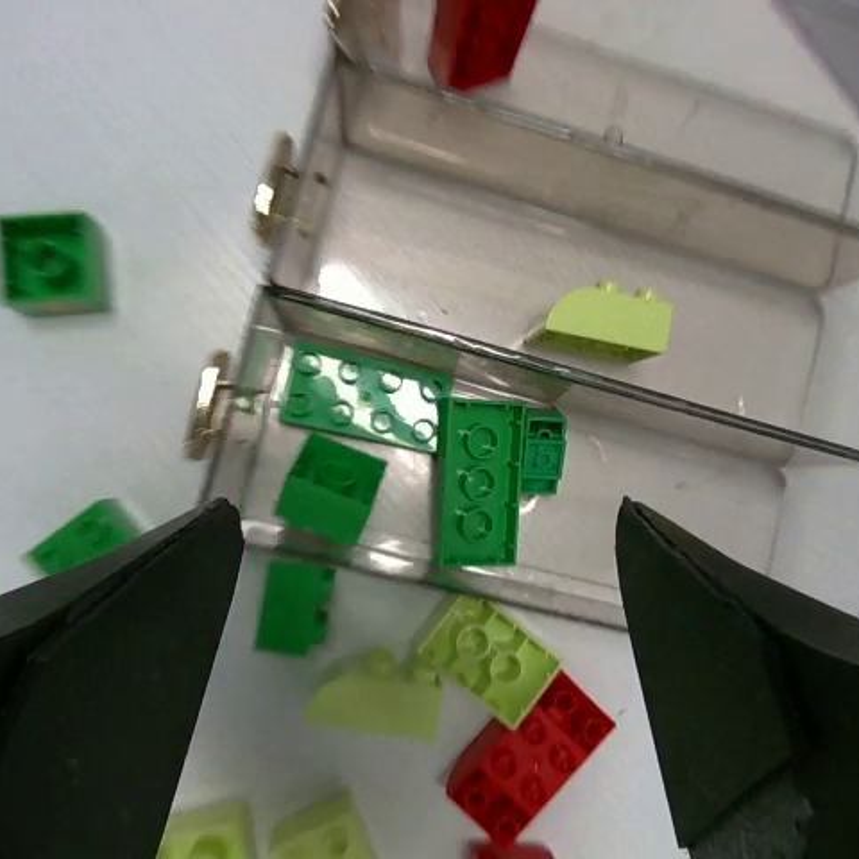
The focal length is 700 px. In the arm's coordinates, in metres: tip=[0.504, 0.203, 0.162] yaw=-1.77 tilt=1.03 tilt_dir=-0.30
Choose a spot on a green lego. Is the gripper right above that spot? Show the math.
Green lego: pixel (469, 639)
Spot straight below the gripper: (388, 524)
Offset right in the image ≈ 0.030 m
Offset up in the image ≈ -0.044 m
Image right, in the arm's axes = (cos(yaw), sin(yaw)) = (cos(-1.77), sin(-1.77)) = (-0.198, -0.980)
Image up, in the arm's axes = (-sin(yaw), cos(yaw)) = (0.980, -0.198)
Move = offset right · image right + offset up · image up = 0.030 · (-0.198, -0.980) + (-0.044) · (0.980, -0.198) = (-0.049, -0.021) m
New position = tip + move = (0.504, 0.203) + (-0.049, -0.021) = (0.455, 0.182) m
Distance to move = √((-0.049)² + (-0.021)²) = 0.053 m
Lined up (within 0.02 m)? 0.053 ≥ 0.02, so no
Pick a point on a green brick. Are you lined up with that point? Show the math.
Green brick: pixel (52, 255)
Spot straight below the gripper: (388, 524)
Offset right in the image ≈ -0.124 m
Offset up in the image ≈ 0.093 m
Image right, in the arm's axes = (cos(yaw), sin(yaw)) = (cos(-1.77), sin(-1.77)) = (-0.198, -0.980)
Image up, in the arm's axes = (-sin(yaw), cos(yaw)) = (0.980, -0.198)
Move = offset right · image right + offset up · image up = -0.124 · (-0.198, -0.980) + 0.093 · (0.980, -0.198) = (0.116, 0.103) m
New position = tip + move = (0.504, 0.203) + (0.116, 0.103) = (0.620, 0.306) m
Distance to move = √(0.116² + 0.103²) = 0.155 m
Lined up (within 0.02 m)? 0.155 ≥ 0.02, so no
